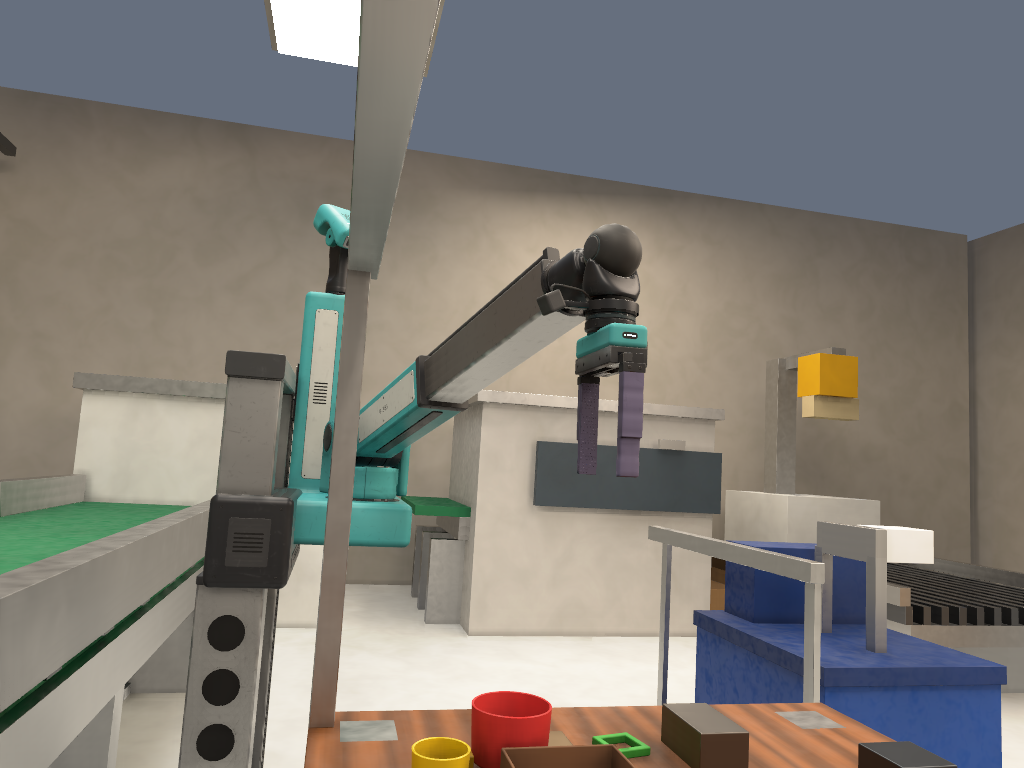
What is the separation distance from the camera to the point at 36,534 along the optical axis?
296.1 cm

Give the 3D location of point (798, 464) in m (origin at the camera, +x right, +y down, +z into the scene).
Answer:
(3.091, 0.868, 7.856)

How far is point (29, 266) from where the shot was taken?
20.668 feet

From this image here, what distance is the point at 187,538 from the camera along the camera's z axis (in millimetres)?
2291

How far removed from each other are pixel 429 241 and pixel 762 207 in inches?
146.97

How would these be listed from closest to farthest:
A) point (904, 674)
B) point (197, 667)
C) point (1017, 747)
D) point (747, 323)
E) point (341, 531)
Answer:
point (341, 531)
point (197, 667)
point (904, 674)
point (1017, 747)
point (747, 323)

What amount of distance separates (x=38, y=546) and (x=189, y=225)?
4646mm

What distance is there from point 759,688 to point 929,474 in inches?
285.16

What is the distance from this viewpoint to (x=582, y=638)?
507.5cm

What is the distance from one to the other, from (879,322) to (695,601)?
15.285 feet

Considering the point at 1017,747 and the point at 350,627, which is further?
the point at 350,627

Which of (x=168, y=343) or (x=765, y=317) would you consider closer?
(x=168, y=343)

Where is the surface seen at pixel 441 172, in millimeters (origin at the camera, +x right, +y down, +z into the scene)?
(-700, -2101, 7235)

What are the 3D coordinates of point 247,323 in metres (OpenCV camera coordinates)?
(-2.424, -0.554, 6.674)

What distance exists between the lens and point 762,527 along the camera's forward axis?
20.914 ft

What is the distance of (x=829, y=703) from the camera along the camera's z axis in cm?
189.6

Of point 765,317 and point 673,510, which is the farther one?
point 765,317

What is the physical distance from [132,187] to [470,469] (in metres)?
4.097

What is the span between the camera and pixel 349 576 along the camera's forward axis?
21.897 feet

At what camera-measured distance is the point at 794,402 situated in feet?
22.244

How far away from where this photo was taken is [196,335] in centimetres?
656.2

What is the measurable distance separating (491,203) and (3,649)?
668.4cm

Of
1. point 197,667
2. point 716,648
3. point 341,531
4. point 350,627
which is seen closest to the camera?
point 341,531
